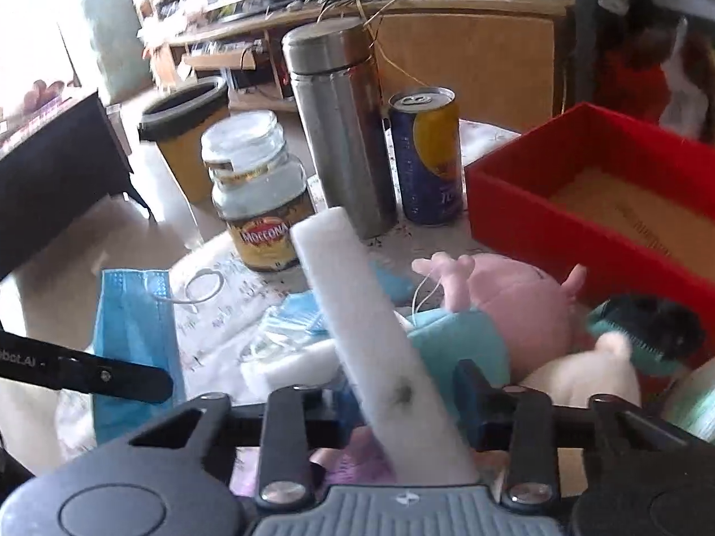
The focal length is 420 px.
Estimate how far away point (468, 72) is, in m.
0.716
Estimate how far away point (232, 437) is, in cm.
7.9
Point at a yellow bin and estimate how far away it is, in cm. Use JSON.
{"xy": [189, 132], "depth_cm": 86.8}
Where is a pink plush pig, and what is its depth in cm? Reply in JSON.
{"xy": [511, 307], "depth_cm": 20.2}
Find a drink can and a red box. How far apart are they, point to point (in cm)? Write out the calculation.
Drink can: at (427, 155), depth ~ 31.6 cm
Red box: at (517, 194), depth ~ 27.7 cm
Difference across the image ~ 7.0 cm
Depth difference = 31.6 - 27.7 = 3.9 cm
Distance = sqrt(difference across the image**2 + depth difference**2) = sqrt(7.0**2 + 3.9**2) = 8.0 cm
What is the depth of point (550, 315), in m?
0.205
